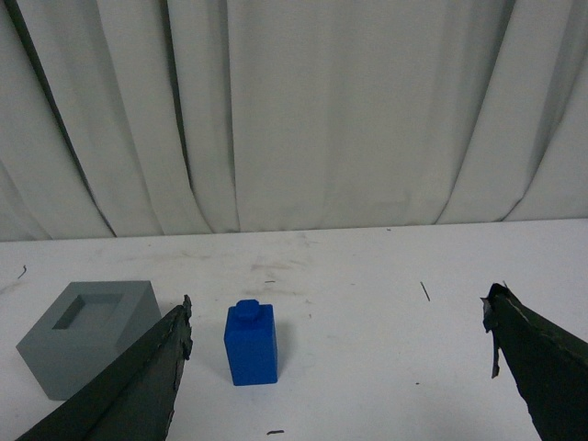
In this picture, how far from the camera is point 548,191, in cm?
59.7 cm
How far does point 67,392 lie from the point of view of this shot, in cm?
35.6 cm
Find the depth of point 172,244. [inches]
23.8 in
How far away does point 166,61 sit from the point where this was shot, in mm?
445 mm
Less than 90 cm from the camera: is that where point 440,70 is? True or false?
True
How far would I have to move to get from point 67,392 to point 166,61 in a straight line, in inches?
15.1 in
